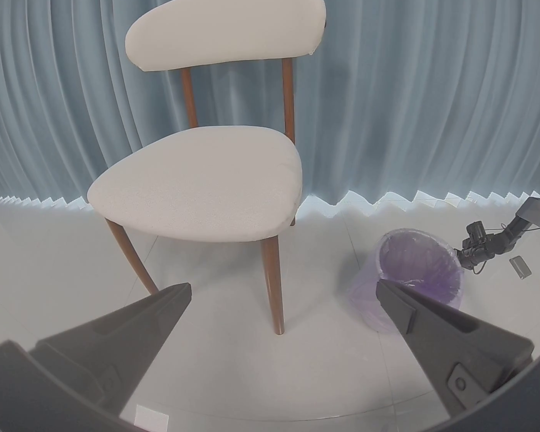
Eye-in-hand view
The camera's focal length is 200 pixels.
Depth of pixel (204,211) from the viewer (centimeters)? Just the number. -> 25
Looking at this photo, what's the depth of pixel (201,234) (centimeters)? Just the number. -> 24
Tell me how far into the scene pixel (254,313) sits, measured from the camera. Use centimeters. Just the number. -> 57
Say the depth of pixel (200,56). Use centimeters. Just the number. -> 37
Distance between pixel (254,313) and pixel (379,257) please
Use centimeters. Just the number. -> 38
In terms of distance to the camera, which is greater: pixel (379,257) or pixel (418,151)? -> pixel (418,151)
